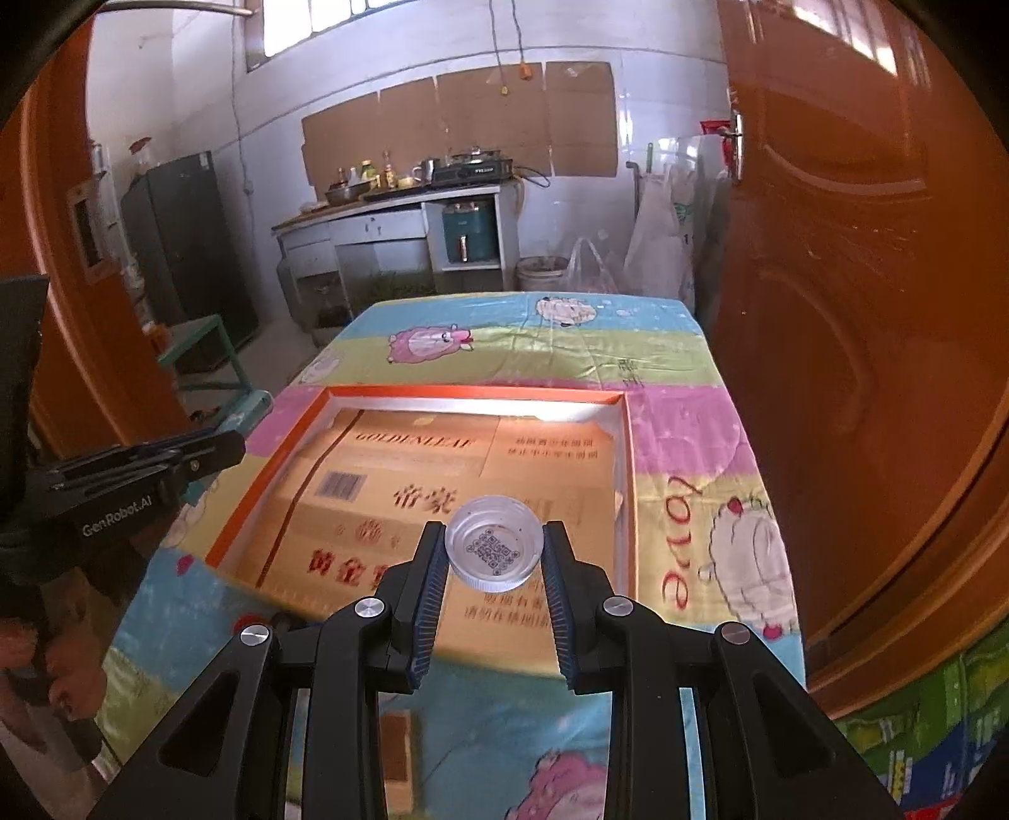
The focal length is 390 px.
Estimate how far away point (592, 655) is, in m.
0.069
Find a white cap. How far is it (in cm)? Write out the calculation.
Position in the image: (492, 536)
Edge pixels: (494, 495), (494, 592)
Size in the image = 592 - 495 = 97 px
Real size ≈ 3.2 cm
Distance from the camera = focal length * real size / size in the image = 390 * 3.2 / 97 = 12.9 cm
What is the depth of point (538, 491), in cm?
28.5
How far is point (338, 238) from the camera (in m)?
1.591
